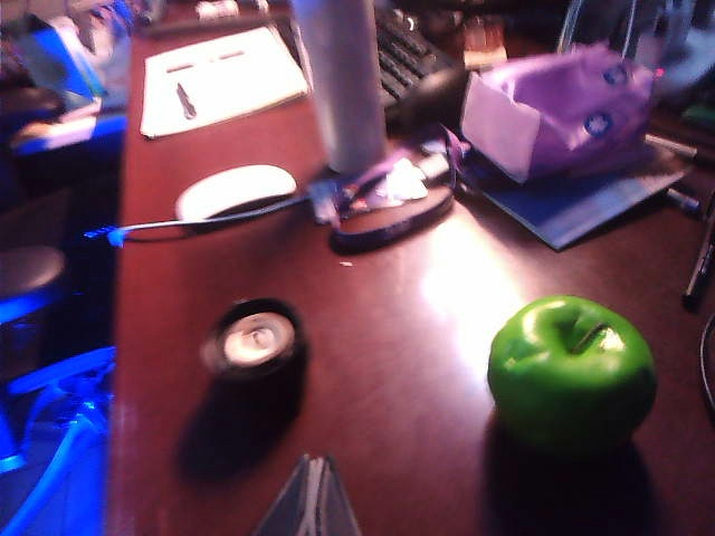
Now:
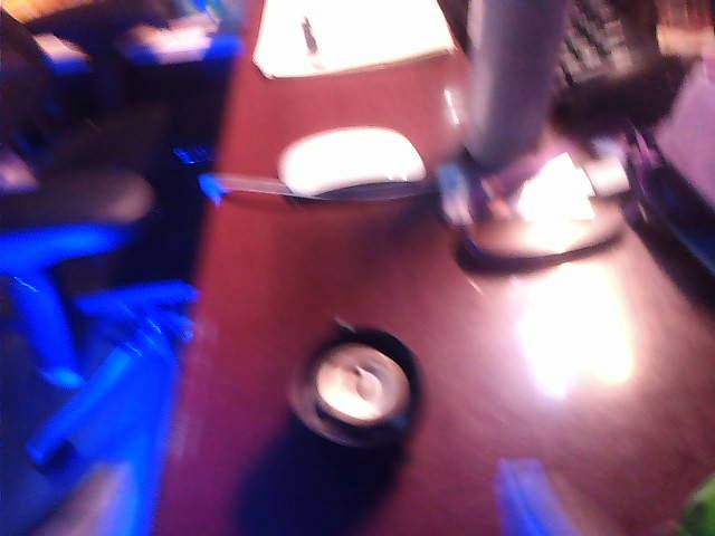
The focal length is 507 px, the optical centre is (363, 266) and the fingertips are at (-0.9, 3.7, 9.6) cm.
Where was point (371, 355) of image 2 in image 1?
[262, 316]
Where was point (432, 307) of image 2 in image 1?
[315, 285]
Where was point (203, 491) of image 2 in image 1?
[150, 452]
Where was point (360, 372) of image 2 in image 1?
[256, 330]
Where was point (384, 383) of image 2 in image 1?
[275, 331]
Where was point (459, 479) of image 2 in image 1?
[347, 396]
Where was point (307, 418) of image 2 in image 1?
[221, 373]
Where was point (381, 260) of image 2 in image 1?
[269, 259]
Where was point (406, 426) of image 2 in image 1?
[294, 356]
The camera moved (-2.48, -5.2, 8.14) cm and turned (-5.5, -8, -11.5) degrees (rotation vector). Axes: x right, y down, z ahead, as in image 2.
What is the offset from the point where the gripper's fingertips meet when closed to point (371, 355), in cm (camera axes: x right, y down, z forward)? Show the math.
Match in image 1: (262, 316)
Lens distortion: small
With the camera's turn undone = (262, 316) rotated by (5.5, 8, 11.5) degrees = (331, 253)
Parallax in y = 253 - 355 = -102 px
Pixels from centre = 253 - 266 = -13 px
Depth = (focal length * move down - pixels from centre * move ahead) / parallax = (507 * (-5.2) - (-13) * 8.14) / (-102) = (-2636.4 - (-105.82)) / (-102) = -2530.58 / (-102) = 24.8 cm
Right of the camera = (x - centre x) * depth / focal length = (371 - 363) * 24.8 / 507 = 0.4 cm
Down from the camera = (y - centre y) * depth / focal length = (355 - 266) * 24.8 / 507 = 4.4 cm
Offset = (right, down, depth) - fingertips = (0.4, 4.4, 24.8) - (-0.9, 3.7, 9.6) = (1.3, 0.7, 15.2) cm
Would the fingertips close on that exact spot? no
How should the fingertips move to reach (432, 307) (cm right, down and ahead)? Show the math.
Match in image 1: (315, 285)
Lens distortion: small
With the camera's turn undone = (315, 285) rotated by (5.5, 8, 11.5) degrees = (388, 234)
Parallax in y = 234 - 307 = -73 px
Pixels from centre = 234 - 266 = -32 px
Depth = (focal length * move down - pixels from centre * move ahead) / parallax = (507 * (-5.2) - (-32) * 8.14) / (-73) = (-2636.4 - (-260.48)) / (-73) = -2375.92 / (-73) = 32.5 cm
Right of the camera = (x - centre x) * depth / focal length = (432 - 363) * 32.5 / 507 = 4.4 cm
Down from the camera = (y - centre y) * depth / focal length = (307 - 266) * 32.5 / 507 = 2.6 cm
Offset = (right, down, depth) - fingertips = (4.4, 2.6, 32.5) - (-0.9, 3.7, 9.6) = (5.3, -1.1, 22.9) cm
Would the fingertips close on that exact spot? no
